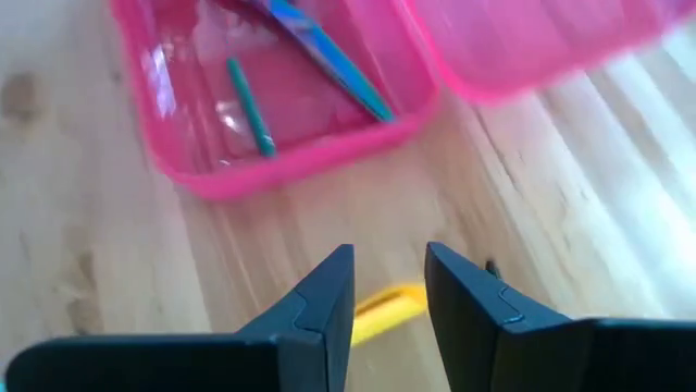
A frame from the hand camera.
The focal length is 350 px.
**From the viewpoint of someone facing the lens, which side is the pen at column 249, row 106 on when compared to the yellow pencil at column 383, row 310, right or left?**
right

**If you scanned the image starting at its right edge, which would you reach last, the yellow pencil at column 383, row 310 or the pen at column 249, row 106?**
the pen

